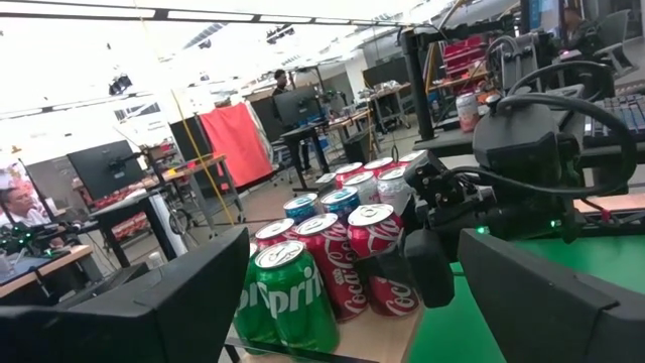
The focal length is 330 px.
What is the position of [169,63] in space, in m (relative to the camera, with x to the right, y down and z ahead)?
(-2.373, -1.853, 4.944)

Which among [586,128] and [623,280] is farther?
[586,128]

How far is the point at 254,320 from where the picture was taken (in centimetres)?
36.1

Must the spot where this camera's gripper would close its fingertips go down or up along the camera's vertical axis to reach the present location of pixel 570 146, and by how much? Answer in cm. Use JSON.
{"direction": "up", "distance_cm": 5.4}

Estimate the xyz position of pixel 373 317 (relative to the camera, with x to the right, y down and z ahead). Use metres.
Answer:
(0.057, 0.158, 0.387)

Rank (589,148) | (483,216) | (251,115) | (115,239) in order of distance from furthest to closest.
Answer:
(251,115), (115,239), (589,148), (483,216)

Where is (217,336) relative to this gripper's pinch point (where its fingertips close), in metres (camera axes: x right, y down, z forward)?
(-0.038, 0.020, -0.026)

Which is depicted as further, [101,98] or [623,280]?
[101,98]

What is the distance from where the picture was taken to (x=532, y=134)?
25.3 centimetres

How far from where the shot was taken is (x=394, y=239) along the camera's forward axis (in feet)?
1.126

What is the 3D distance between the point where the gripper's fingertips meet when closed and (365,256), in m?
0.244

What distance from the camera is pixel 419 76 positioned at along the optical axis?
115.8 centimetres

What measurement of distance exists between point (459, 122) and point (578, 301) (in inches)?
49.72

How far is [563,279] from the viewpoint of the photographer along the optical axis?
0.225 feet

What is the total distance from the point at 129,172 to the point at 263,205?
197.6cm

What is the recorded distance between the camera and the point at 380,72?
557.2cm

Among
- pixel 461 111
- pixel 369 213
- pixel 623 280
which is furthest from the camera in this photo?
pixel 461 111

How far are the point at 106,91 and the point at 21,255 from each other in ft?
10.214

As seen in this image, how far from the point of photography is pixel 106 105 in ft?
15.413

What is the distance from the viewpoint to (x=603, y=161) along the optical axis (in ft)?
2.721

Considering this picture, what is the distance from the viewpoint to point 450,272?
287 mm

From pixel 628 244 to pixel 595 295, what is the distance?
71.2 centimetres

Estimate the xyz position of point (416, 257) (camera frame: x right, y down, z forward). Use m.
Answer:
(0.076, 0.061, 0.270)

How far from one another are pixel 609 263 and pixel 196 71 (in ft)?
18.284

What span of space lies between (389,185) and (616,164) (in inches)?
28.60

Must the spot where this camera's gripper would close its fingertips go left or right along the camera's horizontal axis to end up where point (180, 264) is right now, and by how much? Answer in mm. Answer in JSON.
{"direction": "left", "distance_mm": 44}

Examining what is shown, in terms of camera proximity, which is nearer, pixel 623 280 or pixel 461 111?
pixel 623 280
